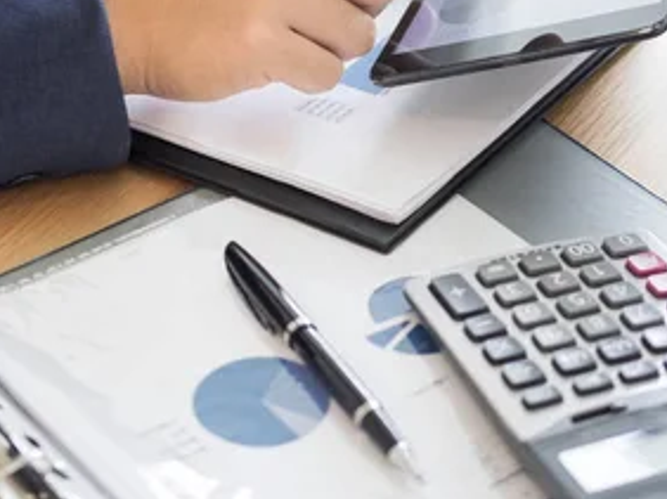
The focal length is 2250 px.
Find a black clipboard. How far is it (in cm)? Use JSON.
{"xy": [344, 214], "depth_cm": 90.6}
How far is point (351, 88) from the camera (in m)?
0.97
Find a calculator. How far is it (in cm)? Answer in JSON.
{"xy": [644, 393], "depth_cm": 80.0}
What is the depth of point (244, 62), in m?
0.94
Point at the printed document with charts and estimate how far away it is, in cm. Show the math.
Pixel: (363, 117)
Edges: (140, 131), (590, 55)
Size in the image = sqrt((590 - 140)**2 + (131 - 55)**2) = 456 px
True size ~ 19.1 cm
Distance from the camera = focal length * true size / size in the image = 2250 * 19.1 / 456 = 94.2 cm
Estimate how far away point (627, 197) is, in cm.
91.2
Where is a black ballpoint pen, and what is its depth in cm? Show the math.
Pixel: (315, 353)
Edges: (225, 247), (419, 476)
Size in the image = sqrt((419 - 225)**2 + (476 - 247)**2) = 300 px
True size ~ 11.3 cm
Distance from the camera = focal length * true size / size in the image = 2250 * 11.3 / 300 = 84.8 cm
